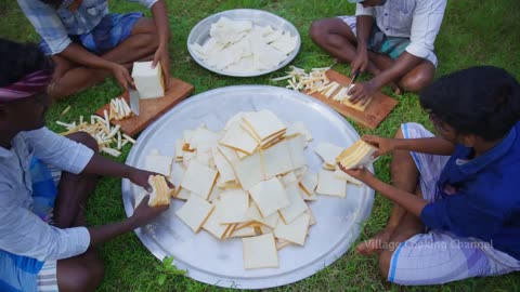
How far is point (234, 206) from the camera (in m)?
2.443
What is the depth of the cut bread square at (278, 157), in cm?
242.0
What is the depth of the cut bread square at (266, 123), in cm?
235.2
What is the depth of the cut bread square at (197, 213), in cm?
251.6
